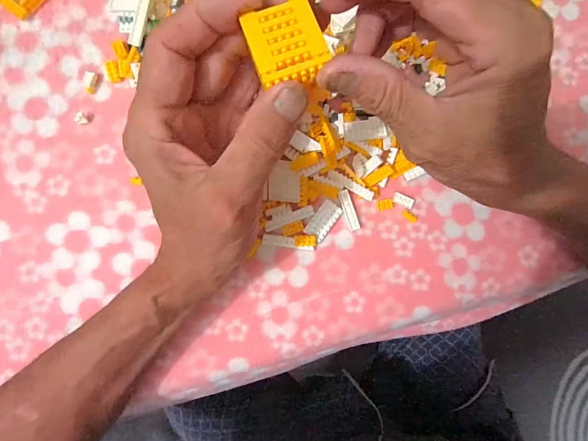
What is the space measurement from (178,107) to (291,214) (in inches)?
4.78

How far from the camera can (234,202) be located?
158mm

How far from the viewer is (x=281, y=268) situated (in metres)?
0.272

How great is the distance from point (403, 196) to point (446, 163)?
0.102 m

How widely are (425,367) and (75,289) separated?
395mm

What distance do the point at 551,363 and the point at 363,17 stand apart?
24.44 inches

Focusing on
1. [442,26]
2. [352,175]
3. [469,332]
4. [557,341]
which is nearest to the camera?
[442,26]

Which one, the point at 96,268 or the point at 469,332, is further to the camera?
the point at 469,332

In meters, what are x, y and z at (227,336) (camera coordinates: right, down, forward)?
(-0.048, 0.086, 0.268)

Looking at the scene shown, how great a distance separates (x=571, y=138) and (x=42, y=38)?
0.429 metres

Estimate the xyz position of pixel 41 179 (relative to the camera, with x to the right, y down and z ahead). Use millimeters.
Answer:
(-187, -31, 282)

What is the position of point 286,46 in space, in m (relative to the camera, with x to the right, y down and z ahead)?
(-0.002, -0.077, 0.157)

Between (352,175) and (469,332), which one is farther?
(469,332)

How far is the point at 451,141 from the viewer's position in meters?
0.162

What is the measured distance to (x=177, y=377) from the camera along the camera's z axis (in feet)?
0.883

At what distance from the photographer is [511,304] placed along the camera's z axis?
0.394 metres

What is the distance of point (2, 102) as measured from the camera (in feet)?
0.945

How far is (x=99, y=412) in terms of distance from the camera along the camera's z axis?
0.222 m

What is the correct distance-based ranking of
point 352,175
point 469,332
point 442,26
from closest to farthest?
point 442,26 → point 352,175 → point 469,332

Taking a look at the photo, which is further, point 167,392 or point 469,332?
point 469,332

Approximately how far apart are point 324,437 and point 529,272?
12.68 inches

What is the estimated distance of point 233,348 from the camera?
269 mm

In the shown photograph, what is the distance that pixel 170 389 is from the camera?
0.271 meters
